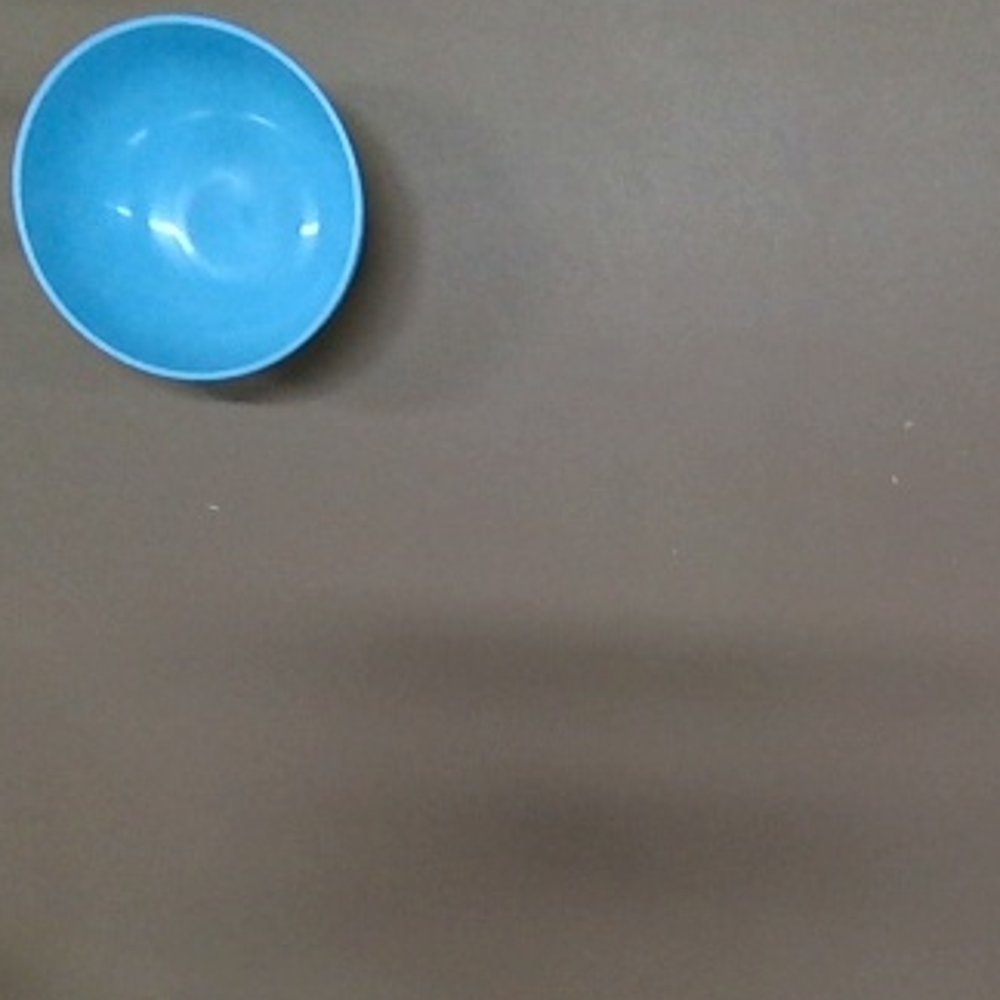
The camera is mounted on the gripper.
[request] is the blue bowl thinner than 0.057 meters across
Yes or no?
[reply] No
